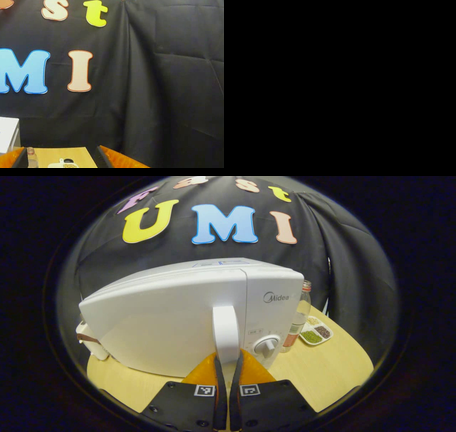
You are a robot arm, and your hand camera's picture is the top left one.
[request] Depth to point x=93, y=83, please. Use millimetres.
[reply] 874 mm
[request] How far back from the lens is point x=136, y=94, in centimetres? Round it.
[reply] 91 cm
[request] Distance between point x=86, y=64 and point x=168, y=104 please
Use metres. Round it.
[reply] 0.58 m
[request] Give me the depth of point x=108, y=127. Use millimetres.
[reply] 948 mm
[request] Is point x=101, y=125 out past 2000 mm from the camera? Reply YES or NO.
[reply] NO
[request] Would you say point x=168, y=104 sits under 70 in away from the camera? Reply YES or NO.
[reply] YES
